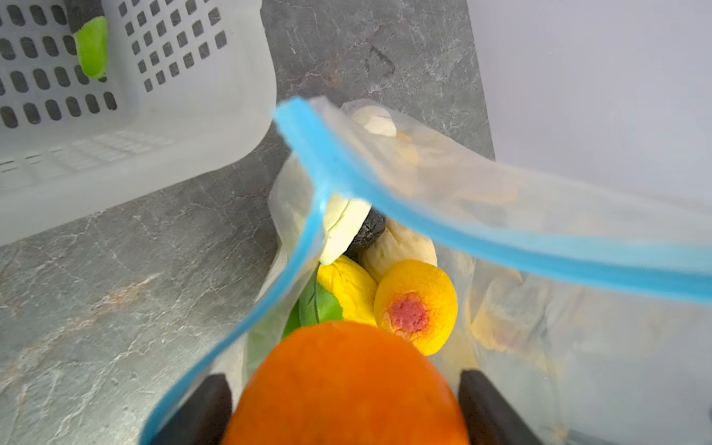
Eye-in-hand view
Query: Is it the surface at <544, 43> or the smooth oval orange toy fruit at pixel <346, 429> that's closer to the camera? Answer in a sentence.
Result: Of the surface at <544, 43> and the smooth oval orange toy fruit at pixel <346, 429>, nearest the camera position is the smooth oval orange toy fruit at pixel <346, 429>.
Query: Is it the surface at <159, 437> or the surface at <202, 286> that's closer to the camera? Answer in a sentence.
Result: Of the surface at <159, 437> and the surface at <202, 286>, nearest the camera position is the surface at <159, 437>.
Query: Is it the surface at <29, 279> or the surface at <702, 89> that's closer to the camera? Answer in a sentence.
Result: Of the surface at <29, 279> and the surface at <702, 89>, nearest the camera position is the surface at <29, 279>.
Query: Is it the surface at <378, 132> or the surface at <99, 333> that's closer to the camera? Answer in a sentence.
Result: Of the surface at <378, 132> and the surface at <99, 333>, nearest the camera position is the surface at <99, 333>.
Query: If you measured straight from the surface at <378, 132> to the smooth oval orange toy fruit at pixel <346, 429> with a ruler, what would you get? A rough figure will do. Answer in a sentence.
Result: distance from the surface at <378, 132> to the smooth oval orange toy fruit at pixel <346, 429> is roughly 222 millimetres
Query: Tell me the distance between the surface at <202, 286> and the surface at <29, 279>. A rough figure will do. Answer in a sentence.
Result: The estimated distance from the surface at <29, 279> to the surface at <202, 286> is 93 millimetres.
